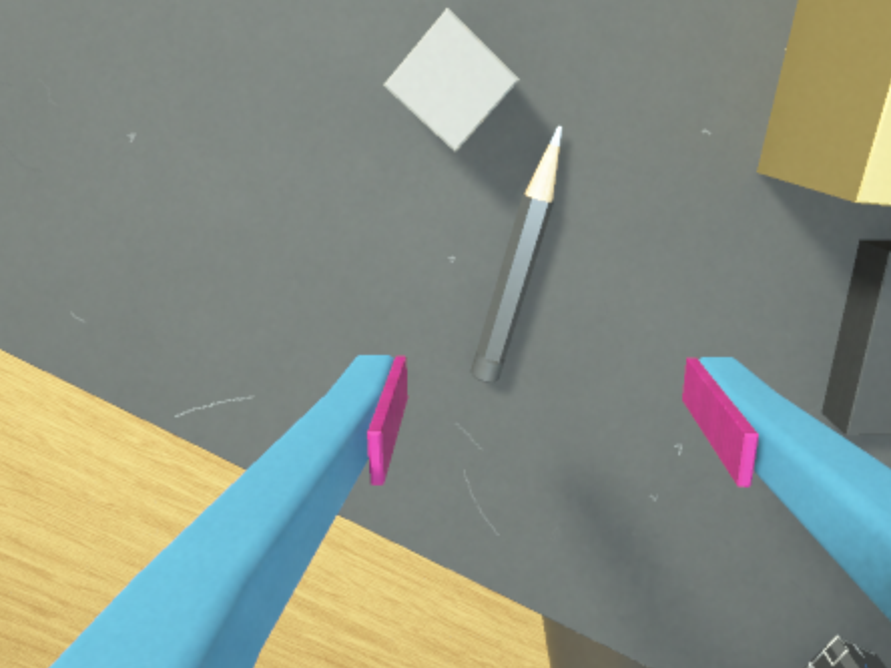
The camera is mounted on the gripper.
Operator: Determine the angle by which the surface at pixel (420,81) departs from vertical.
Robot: roughly 90 deg
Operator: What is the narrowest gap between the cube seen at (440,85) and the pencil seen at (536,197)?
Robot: roughly 20mm
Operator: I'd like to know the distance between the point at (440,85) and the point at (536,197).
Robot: roughly 47mm
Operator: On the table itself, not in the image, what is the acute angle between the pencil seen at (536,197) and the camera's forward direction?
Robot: roughly 12 deg
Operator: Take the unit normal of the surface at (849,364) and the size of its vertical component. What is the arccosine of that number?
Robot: roughly 90 deg
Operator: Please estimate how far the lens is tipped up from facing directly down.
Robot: roughly 22 deg
